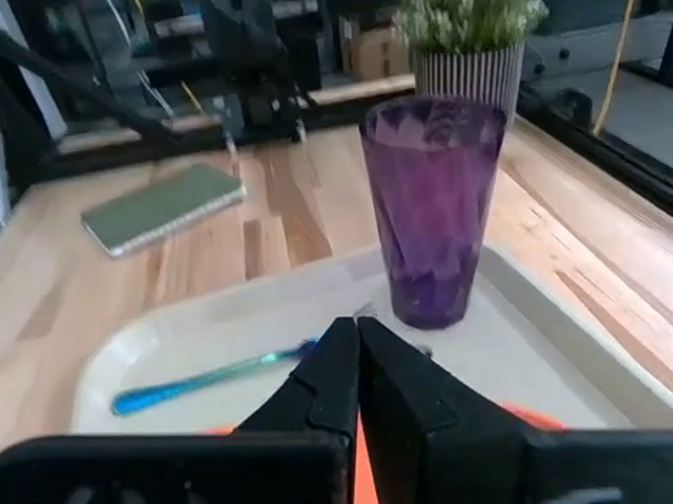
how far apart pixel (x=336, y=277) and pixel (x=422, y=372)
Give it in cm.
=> approximately 34.5cm
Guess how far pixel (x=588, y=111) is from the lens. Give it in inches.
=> approximately 25.6in
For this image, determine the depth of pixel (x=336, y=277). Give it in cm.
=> approximately 42.1cm
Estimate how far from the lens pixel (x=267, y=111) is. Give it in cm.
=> approximately 68.9cm
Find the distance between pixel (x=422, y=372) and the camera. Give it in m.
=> approximately 0.076m
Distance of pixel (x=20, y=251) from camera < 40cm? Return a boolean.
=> false
